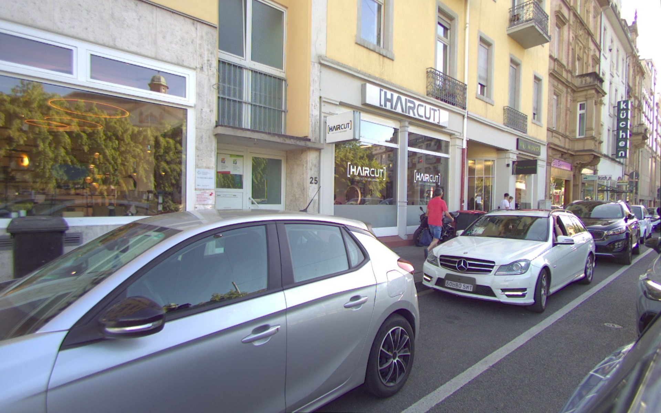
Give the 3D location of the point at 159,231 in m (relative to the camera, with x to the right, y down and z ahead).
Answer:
(-0.92, 0.15, 1.88)

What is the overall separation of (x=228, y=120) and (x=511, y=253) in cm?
541

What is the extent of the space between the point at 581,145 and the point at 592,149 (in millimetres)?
677

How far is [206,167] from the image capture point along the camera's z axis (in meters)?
6.19

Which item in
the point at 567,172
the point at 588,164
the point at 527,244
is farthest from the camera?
the point at 588,164

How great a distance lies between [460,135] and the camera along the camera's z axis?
12.1 metres

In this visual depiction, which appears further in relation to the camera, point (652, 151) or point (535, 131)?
point (652, 151)

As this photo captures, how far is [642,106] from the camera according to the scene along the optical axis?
3860 cm

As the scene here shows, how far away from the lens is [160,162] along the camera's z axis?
7.87 m

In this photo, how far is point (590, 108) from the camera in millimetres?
20604

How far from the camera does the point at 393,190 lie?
998 centimetres

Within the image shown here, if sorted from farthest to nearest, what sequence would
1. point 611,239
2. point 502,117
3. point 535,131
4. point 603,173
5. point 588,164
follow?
point 603,173 > point 588,164 > point 535,131 > point 502,117 > point 611,239

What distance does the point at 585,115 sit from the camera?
73.5ft

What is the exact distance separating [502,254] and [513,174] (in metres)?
12.1

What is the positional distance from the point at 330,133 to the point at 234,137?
7.30 ft

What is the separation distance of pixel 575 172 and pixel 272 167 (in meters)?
21.0

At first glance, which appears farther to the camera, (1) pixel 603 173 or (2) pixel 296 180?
(1) pixel 603 173

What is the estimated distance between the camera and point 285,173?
8.35m

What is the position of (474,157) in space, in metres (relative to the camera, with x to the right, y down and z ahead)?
(6.75, -1.97, 15.51)

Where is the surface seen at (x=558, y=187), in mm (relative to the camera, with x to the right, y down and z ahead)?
(13116, -798, 19318)

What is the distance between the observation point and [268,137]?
6.77 metres

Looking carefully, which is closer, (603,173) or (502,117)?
(502,117)

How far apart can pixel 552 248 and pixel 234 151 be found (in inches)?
242
